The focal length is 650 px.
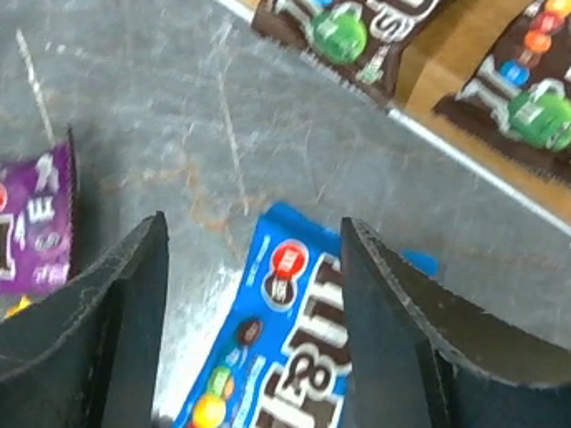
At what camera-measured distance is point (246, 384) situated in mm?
221

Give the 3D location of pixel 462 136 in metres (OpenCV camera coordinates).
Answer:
(0.062, -0.027, 0.228)

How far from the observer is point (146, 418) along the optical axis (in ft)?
0.403

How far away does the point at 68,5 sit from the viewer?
28.5 centimetres

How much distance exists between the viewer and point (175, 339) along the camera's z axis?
247 mm

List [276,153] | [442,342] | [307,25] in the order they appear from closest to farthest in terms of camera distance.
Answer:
[442,342]
[307,25]
[276,153]

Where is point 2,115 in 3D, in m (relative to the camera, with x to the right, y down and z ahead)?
(-0.126, -0.044, 0.281)

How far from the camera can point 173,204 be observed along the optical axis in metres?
0.257

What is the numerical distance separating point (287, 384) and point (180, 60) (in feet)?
0.453

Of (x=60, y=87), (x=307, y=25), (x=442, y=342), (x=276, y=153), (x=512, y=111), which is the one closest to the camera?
(x=442, y=342)

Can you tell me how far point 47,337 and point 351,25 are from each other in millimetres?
170

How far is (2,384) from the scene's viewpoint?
6.1 cm

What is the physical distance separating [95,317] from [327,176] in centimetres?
16.4

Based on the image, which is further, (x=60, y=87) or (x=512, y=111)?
(x=60, y=87)

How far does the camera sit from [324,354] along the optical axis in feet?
0.691

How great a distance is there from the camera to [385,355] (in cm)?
9.9

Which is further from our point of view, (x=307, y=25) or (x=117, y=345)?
(x=307, y=25)

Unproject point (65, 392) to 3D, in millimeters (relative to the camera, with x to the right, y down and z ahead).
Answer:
(-24, 19, 73)

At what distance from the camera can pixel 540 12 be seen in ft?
0.701

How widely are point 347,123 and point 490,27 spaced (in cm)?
6.2

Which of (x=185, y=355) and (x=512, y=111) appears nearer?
(x=512, y=111)

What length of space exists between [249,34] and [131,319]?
182 mm

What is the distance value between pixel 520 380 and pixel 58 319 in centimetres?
5.9
